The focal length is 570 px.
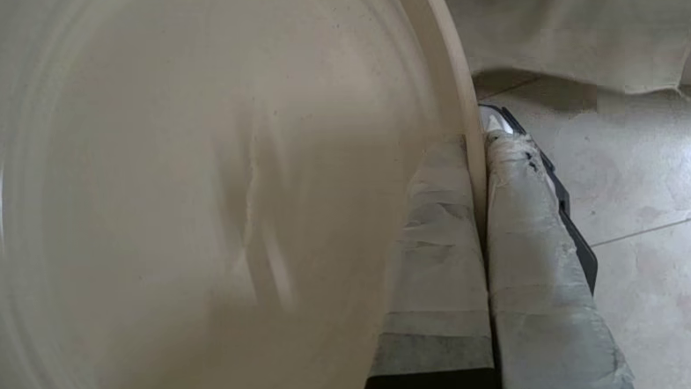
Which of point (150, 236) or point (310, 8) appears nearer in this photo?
point (310, 8)

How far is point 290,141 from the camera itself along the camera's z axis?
0.180 meters

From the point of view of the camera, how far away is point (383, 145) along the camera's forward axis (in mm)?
162

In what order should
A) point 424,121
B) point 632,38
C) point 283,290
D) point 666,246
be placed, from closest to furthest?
1. point 424,121
2. point 283,290
3. point 632,38
4. point 666,246

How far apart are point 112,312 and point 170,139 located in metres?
0.063

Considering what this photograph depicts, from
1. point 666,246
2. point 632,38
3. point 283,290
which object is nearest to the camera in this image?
point 283,290

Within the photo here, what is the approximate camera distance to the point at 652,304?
953 millimetres

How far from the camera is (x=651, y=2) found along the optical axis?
0.524 meters

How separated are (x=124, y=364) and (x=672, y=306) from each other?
99.5cm

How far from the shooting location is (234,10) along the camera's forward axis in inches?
7.09

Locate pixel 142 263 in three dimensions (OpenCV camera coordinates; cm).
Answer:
(-6.8, 2.3, 20.6)

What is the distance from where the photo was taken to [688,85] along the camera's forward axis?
0.907m

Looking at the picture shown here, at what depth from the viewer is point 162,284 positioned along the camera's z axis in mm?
204

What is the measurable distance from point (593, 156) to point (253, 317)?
0.939 meters

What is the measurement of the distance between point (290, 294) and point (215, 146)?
0.055 metres

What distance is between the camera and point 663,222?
3.083 feet

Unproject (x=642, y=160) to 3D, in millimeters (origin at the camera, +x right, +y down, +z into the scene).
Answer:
(535, -61, 951)

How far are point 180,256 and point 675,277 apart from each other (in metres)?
0.983

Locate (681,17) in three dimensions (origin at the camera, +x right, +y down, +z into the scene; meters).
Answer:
(0.344, -0.182, 0.529)

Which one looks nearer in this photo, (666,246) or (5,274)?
(5,274)

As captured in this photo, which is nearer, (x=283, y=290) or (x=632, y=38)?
(x=283, y=290)

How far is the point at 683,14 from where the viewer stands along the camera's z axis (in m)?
0.526

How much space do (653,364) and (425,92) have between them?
1.024 meters
